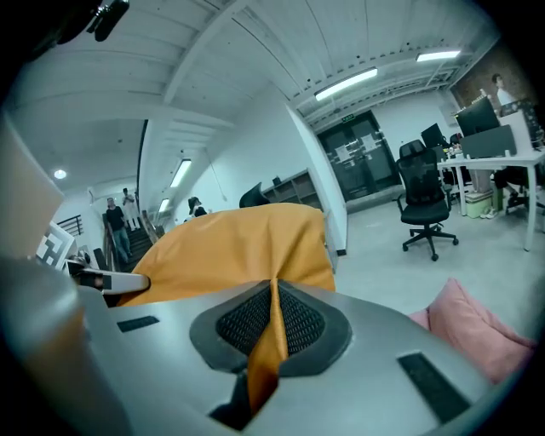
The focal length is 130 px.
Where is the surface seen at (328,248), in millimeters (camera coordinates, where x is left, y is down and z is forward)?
(-609, 336, 1348)

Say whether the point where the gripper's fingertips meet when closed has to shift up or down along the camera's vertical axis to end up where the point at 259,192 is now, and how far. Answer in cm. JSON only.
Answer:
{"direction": "up", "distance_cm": 22.1}

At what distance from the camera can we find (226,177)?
7.922 feet

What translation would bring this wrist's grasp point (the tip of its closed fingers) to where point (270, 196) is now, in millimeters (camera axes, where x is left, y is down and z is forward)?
(39, -379, 1806)

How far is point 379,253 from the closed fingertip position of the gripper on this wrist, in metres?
1.79

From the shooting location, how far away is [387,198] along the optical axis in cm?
274.3

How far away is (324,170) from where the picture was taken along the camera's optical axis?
2.05 m

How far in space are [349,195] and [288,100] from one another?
2976mm

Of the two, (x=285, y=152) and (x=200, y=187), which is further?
(x=200, y=187)

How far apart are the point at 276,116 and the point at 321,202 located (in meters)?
1.41

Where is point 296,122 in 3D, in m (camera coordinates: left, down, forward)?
(-0.346, -1.421, 1.636)

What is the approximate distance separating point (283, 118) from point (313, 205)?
1.30 meters

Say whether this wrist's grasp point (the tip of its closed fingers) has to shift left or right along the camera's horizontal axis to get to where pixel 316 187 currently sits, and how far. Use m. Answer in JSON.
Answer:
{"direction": "right", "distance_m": 0.536}

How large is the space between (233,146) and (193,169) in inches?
64.25

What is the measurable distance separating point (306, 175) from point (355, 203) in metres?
2.73

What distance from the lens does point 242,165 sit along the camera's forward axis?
2.13m

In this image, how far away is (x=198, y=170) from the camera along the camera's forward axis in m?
2.87

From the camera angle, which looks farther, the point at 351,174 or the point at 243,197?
the point at 351,174

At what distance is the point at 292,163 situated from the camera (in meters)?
1.68

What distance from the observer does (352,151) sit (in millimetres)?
3115

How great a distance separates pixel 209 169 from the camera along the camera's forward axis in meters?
2.64

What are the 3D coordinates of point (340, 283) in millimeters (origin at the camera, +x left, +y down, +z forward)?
(-707, 691, 1191)

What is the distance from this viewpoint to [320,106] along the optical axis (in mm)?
2303

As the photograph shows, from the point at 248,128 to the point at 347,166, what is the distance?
295.6cm

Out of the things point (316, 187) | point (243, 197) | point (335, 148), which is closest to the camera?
point (243, 197)

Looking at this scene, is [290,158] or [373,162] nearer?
[290,158]

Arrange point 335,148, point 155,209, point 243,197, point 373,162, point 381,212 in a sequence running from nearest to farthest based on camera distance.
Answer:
point 243,197 < point 381,212 < point 373,162 < point 335,148 < point 155,209
